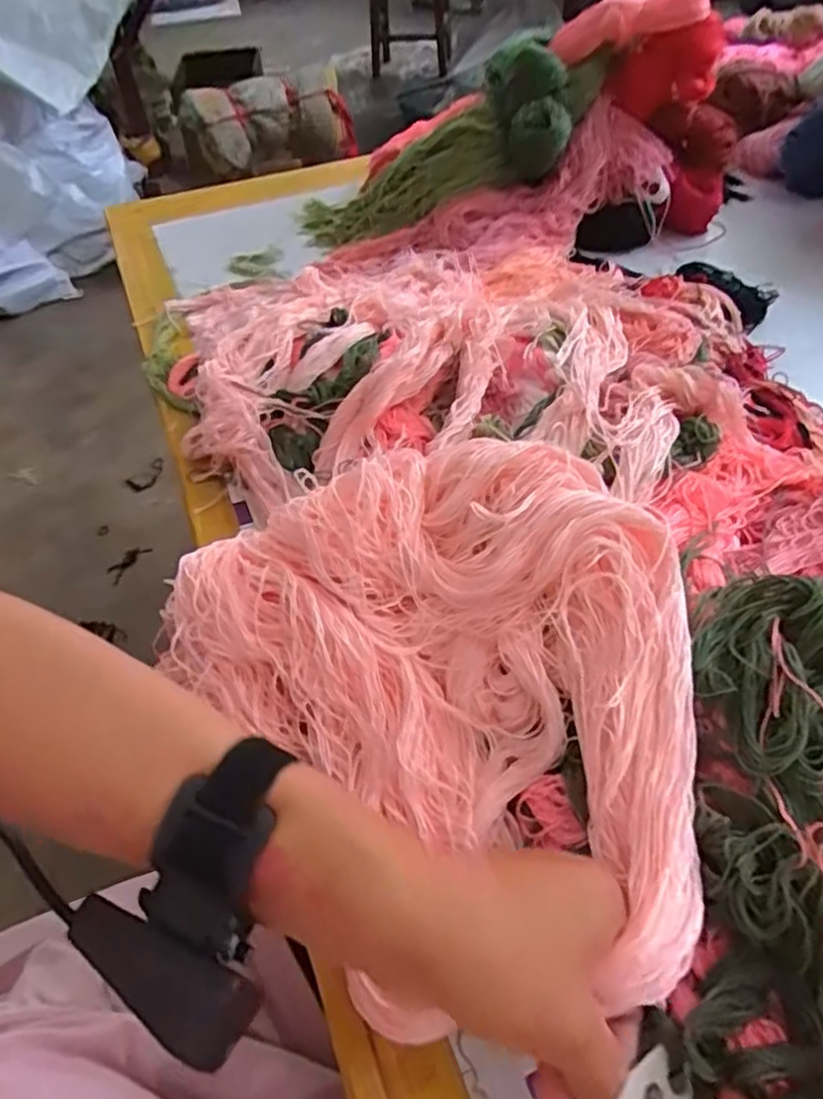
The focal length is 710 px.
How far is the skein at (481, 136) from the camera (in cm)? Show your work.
Endpoints: (304, 231), (610, 52)
True size ≈ 38.2 cm
Size in the image = √((610 - 304)² + (231 - 52)²) = 355 px
Depth = focal length · true size / size in the image = 710 · 38.2 / 355 = 76.4 cm
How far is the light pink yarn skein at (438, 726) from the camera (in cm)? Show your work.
Endpoints: (182, 561), (691, 959)
True size ≈ 31.4 cm
Size in the image = √((691 - 182)² + (959 - 561)²) = 646 px
Depth = focal length · true size / size in the image = 710 · 31.4 / 646 = 34.5 cm
